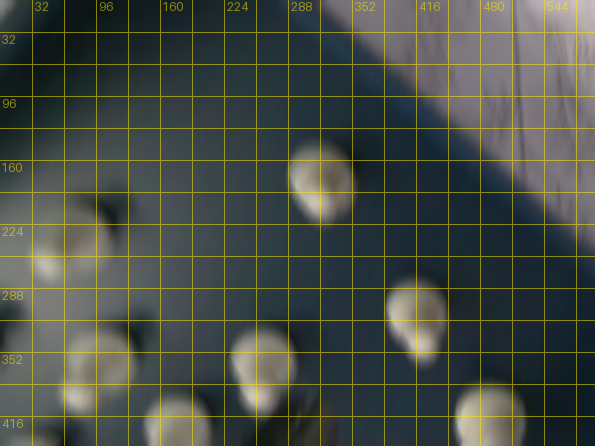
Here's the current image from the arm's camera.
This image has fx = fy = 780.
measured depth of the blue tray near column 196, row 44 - 196 mm
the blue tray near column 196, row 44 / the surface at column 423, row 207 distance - 70 mm
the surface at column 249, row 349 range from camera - 212 mm
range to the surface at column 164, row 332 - 219 mm
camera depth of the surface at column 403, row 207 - 204 mm
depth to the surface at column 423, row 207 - 204 mm
